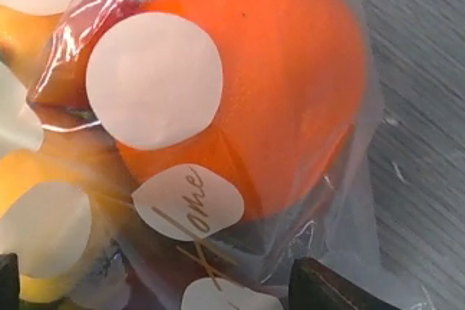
Figure out the distance from the fingertips to the orange fruit located at (284, 32). 2.7 in
